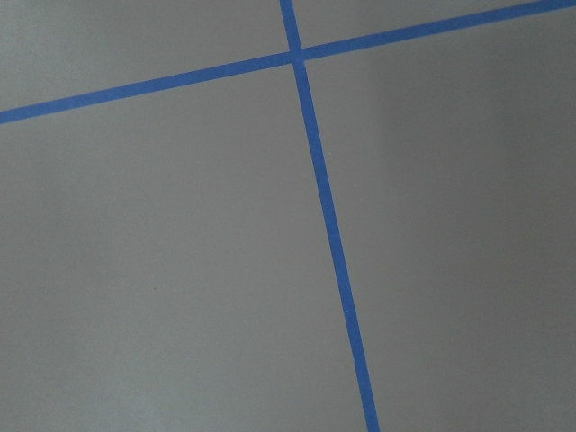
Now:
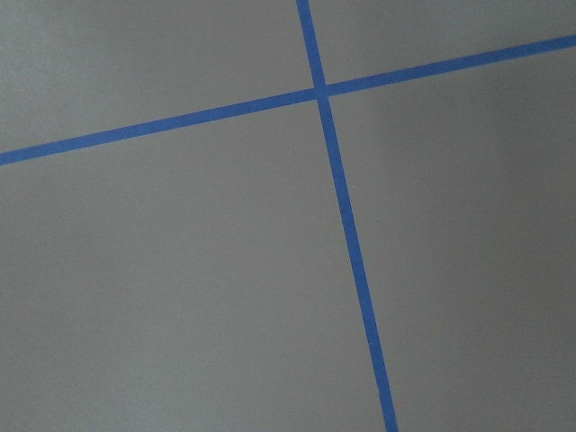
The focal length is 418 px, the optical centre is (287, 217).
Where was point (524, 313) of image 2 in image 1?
[499, 281]
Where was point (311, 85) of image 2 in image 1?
[287, 49]
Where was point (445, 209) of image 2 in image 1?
[422, 176]
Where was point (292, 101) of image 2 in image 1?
[268, 64]
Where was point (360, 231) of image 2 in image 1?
[336, 198]
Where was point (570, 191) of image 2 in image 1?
[548, 158]
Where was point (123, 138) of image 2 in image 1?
[95, 102]
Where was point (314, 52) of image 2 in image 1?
[290, 14]
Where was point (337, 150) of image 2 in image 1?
[314, 116]
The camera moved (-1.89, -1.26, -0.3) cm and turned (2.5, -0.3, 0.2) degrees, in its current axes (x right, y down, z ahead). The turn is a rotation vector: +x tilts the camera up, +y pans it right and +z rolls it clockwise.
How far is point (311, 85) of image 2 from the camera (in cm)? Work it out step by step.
Same point in image 1: (287, 49)
Lens distortion: small
Corrected for the turn = (287, 49) rotated by (-2.5, 0.3, -0.2) degrees = (289, 70)
Parallax in x = 289 - 311 = -22 px
Pixels from centre = 289 - 287 = 2 px
Depth = (focal length × move right - pixels from centre × move ahead) / parallax = (418 × (-1.89) - 2 × (-0.3)) / (-22) = (-790.02 - (-0.6)) / (-22) = -789.42 / (-22) = 35.9 cm
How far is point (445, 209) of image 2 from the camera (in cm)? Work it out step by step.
Same point in image 1: (422, 176)
Lens distortion: small
Corrected for the turn = (422, 176) rotated by (-2.5, 0.3, -0.2) degrees = (424, 194)
Parallax in x = 424 - 445 = -21 px
Pixels from centre = 424 - 287 = 137 px
Depth = (focal length × move right - pixels from centre × move ahead) / parallax = (418 × (-1.89) - 137 × (-0.3)) / (-21) = (-790.02 - (-41.1)) / (-21) = -748.92 / (-21) = 35.7 cm
